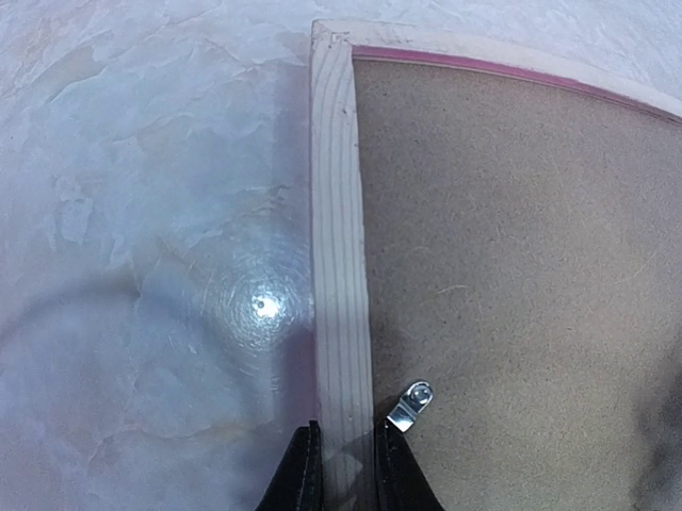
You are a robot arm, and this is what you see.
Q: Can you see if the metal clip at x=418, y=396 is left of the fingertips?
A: No
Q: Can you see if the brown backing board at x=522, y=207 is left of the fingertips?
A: No
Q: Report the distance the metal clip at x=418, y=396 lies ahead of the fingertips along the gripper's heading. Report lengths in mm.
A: About 14 mm
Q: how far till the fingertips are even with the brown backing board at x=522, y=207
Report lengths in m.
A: About 0.057 m
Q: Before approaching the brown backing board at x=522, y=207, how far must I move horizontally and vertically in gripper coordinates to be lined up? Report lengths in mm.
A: 64 mm right and 48 mm up
